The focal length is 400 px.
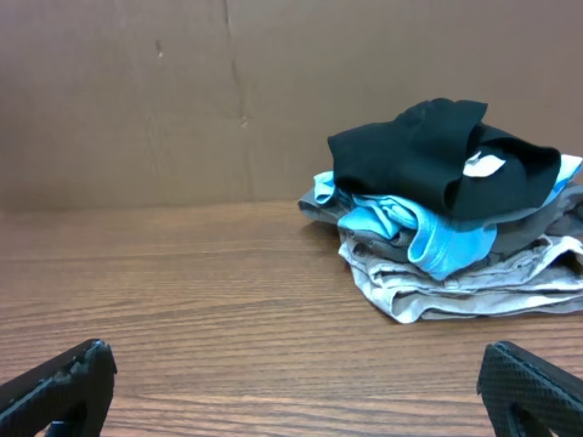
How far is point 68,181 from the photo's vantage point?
25.48 inches

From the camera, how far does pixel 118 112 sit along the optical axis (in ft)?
1.915

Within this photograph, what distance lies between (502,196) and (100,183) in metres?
0.585

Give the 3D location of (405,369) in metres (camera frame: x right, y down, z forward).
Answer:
(0.091, 0.121, 0.314)

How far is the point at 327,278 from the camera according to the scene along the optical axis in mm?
435

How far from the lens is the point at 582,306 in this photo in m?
0.351

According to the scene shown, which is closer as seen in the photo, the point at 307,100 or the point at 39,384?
the point at 39,384

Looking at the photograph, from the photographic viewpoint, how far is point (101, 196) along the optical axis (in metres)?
0.657

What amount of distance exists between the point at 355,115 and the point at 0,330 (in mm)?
494

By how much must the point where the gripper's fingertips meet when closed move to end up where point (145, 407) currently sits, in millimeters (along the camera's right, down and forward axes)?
(-113, 110, 207)

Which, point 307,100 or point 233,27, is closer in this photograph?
point 233,27

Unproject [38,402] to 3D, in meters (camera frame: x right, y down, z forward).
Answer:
(-0.044, 0.032, 0.069)

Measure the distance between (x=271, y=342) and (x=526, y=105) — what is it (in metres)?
0.476

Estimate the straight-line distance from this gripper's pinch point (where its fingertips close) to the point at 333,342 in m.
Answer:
0.266

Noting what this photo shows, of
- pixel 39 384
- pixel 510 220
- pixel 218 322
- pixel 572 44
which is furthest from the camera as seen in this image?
pixel 572 44

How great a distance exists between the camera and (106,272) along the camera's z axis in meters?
0.484

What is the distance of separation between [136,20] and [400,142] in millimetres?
387

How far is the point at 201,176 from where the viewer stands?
2.057ft

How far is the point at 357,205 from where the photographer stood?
405 mm

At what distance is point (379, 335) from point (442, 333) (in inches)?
2.19

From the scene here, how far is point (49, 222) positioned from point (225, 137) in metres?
0.317

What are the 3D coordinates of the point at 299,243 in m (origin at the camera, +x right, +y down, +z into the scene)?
(0.010, 0.032, 0.510)

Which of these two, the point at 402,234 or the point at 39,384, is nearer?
the point at 39,384

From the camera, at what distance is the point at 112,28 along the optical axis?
52.7 centimetres

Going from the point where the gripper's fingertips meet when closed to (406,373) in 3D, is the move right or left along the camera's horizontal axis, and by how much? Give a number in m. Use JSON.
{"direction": "right", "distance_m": 0.090}

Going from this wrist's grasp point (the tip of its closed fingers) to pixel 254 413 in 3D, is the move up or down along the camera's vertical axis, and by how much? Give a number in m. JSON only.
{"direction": "down", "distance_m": 0.109}

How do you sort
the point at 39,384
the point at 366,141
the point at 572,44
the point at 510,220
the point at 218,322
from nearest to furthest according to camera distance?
the point at 39,384 < the point at 510,220 < the point at 218,322 < the point at 366,141 < the point at 572,44
